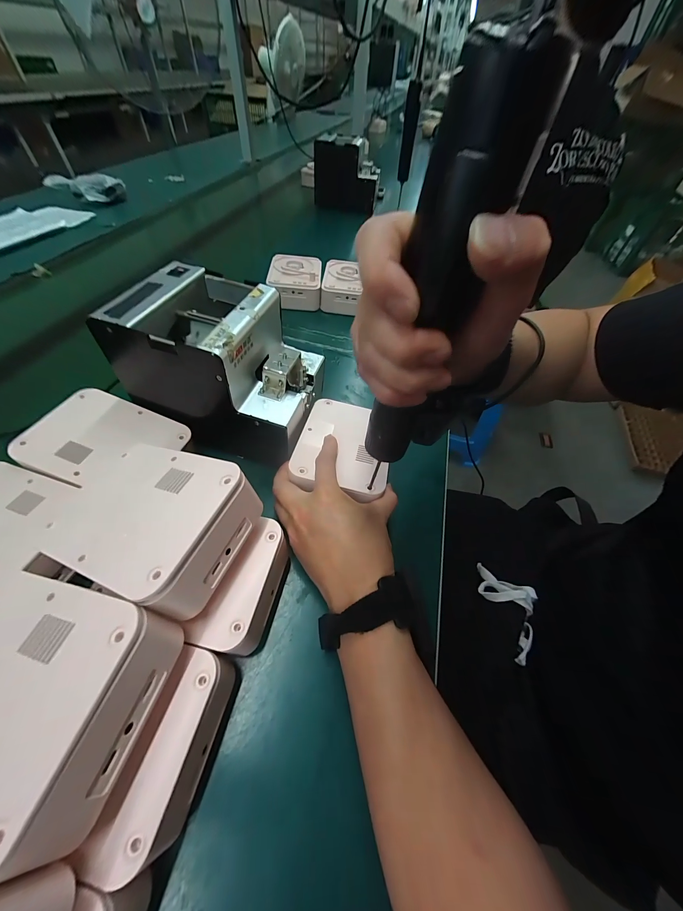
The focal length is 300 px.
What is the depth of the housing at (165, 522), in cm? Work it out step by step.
Edges: (209, 457), (121, 597)
True size ≈ 12.2 cm
Size in the image = √((209 - 121)² + (597 - 457)²) = 165 px
Distance = focal length × true size / size in the image = 300 × 12.2 / 165 = 22.2 cm
